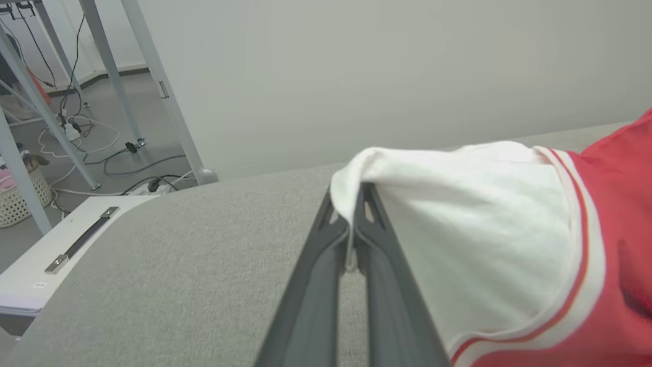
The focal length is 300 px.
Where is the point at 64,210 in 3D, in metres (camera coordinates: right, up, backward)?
(-0.963, -0.101, -1.138)

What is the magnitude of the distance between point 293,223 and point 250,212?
0.07 m

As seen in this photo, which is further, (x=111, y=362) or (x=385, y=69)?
(x=385, y=69)

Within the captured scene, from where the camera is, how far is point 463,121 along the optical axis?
0.65 meters

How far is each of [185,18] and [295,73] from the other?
219 mm

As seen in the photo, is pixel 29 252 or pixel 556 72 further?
pixel 29 252

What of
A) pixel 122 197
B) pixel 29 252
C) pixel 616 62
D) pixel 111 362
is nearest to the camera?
pixel 111 362

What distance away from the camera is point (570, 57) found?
0.57 meters

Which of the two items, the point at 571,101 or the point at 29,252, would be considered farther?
the point at 29,252

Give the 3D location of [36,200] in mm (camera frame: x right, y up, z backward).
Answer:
(-860, -52, -909)

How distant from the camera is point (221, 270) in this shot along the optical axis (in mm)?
314

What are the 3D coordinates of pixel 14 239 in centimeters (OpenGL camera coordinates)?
(-106.7, -19.5, -104.8)

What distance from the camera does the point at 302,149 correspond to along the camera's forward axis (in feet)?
2.28

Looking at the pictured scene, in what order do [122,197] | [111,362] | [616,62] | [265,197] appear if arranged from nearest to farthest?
[111,362]
[265,197]
[616,62]
[122,197]

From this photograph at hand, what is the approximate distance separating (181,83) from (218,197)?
0.32m

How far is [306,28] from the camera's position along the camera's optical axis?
0.54 metres

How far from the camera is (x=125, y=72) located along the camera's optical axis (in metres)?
2.54

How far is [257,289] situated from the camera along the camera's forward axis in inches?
11.34

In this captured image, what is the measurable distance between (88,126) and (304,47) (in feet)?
6.25

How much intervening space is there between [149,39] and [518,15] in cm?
69.3

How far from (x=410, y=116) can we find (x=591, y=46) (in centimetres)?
38.6

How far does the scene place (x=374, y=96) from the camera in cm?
61.9

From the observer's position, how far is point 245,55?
57.2cm
